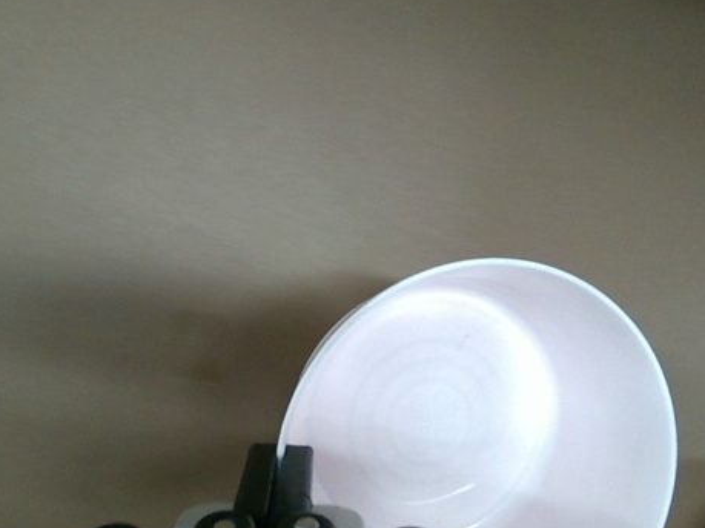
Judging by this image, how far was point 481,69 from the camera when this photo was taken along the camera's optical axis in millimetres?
268

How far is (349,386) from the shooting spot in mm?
205

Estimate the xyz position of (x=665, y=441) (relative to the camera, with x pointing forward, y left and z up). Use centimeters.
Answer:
(17.8, -9.1, -5.2)

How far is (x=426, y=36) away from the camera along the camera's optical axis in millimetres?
262

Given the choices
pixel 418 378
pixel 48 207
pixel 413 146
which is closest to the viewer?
pixel 418 378

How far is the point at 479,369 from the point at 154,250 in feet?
0.443

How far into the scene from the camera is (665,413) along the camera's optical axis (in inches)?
6.99

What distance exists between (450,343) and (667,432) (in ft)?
0.225

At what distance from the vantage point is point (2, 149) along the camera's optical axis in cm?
22.6

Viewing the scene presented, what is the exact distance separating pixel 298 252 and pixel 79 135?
0.101 meters

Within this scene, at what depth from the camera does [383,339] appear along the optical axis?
20.6cm

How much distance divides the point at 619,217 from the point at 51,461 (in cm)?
27.0

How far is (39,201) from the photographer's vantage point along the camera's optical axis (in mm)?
229

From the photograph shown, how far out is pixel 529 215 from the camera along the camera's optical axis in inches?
10.79

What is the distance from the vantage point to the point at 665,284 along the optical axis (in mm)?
289

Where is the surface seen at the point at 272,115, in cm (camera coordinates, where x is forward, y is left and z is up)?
(24.8, 3.4, 6.2)

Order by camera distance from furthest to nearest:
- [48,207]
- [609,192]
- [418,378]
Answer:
[609,192] → [48,207] → [418,378]

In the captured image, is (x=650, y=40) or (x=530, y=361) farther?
(x=650, y=40)

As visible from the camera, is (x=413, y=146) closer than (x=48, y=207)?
No

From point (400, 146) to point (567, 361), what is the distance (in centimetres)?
11.4

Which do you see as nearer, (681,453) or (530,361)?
(530,361)

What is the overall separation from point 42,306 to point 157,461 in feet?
0.257

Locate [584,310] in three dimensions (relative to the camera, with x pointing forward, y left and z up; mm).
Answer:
(180, -68, -14)
